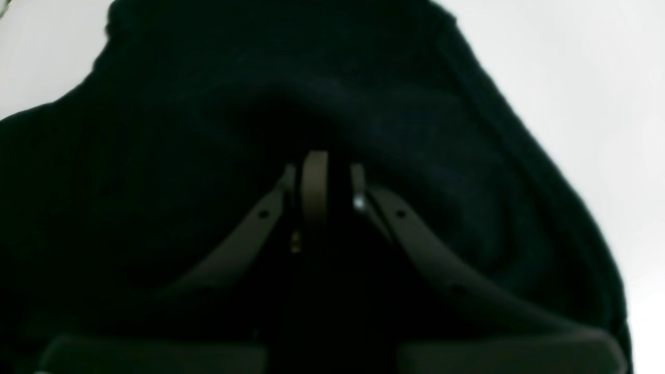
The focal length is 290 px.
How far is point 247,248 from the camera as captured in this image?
0.069 meters

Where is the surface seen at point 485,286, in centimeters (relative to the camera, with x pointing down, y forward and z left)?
(2.0, 5.8, -3.1)

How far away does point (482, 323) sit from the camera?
0.049 m

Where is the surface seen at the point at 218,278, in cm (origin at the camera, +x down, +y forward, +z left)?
(1.9, 6.0, 2.4)

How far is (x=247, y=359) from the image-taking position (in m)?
0.039

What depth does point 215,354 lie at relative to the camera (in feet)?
0.124

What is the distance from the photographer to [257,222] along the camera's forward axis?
0.079m

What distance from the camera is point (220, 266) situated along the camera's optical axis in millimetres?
63

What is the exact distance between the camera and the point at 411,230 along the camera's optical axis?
2.97 inches

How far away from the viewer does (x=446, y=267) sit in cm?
6.3

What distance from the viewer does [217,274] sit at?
6.1 centimetres

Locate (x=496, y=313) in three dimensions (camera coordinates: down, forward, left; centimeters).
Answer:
(2.3, 5.1, -3.0)
